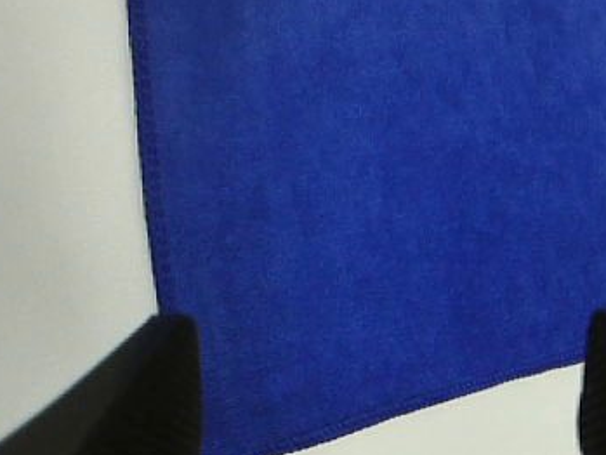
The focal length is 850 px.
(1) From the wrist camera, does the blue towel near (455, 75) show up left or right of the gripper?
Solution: The blue towel? right.
